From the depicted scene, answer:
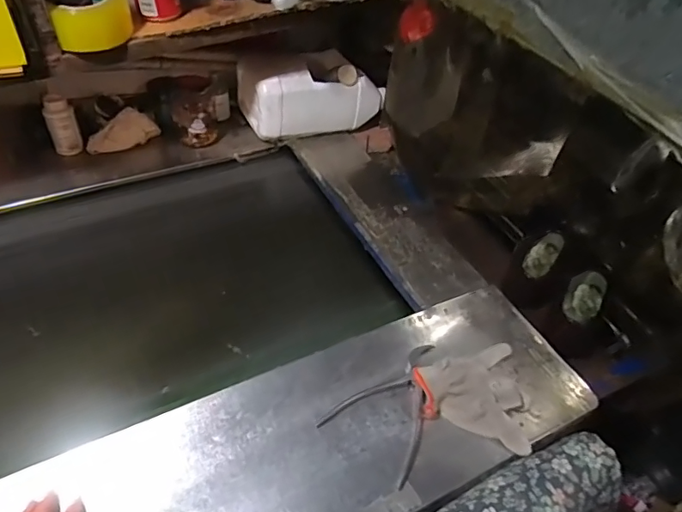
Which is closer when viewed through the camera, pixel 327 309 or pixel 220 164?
pixel 327 309

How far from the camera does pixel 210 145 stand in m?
1.01

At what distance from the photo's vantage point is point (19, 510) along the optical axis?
51.3 centimetres

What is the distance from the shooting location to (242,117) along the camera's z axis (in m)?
1.07

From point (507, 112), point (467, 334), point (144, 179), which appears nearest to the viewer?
point (467, 334)

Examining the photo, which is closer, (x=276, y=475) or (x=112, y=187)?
(x=276, y=475)

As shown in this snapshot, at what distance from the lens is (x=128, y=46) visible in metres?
0.72

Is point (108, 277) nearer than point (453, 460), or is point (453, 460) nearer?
point (453, 460)

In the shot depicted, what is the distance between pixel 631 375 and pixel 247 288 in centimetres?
62.2

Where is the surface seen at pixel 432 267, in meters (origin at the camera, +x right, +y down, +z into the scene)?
(0.148, 0.019, 0.809)

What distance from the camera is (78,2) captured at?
25.97 inches

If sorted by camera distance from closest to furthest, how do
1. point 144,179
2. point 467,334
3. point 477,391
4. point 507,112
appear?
1. point 477,391
2. point 467,334
3. point 507,112
4. point 144,179

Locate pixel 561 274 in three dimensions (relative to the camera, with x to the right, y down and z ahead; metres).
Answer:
(0.373, 0.031, 0.850)

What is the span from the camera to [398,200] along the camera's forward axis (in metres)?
0.94

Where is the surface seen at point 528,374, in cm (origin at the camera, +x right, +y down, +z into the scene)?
(25.6, 16.2, 68.4)

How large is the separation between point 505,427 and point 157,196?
2.219 feet

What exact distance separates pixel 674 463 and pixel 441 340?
0.77 metres

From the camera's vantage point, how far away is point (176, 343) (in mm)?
809

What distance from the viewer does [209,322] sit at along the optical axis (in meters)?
0.83

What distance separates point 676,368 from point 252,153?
0.85 metres

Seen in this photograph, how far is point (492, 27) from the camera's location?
75.2cm

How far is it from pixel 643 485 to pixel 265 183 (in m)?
1.04

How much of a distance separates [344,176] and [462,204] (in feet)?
0.85
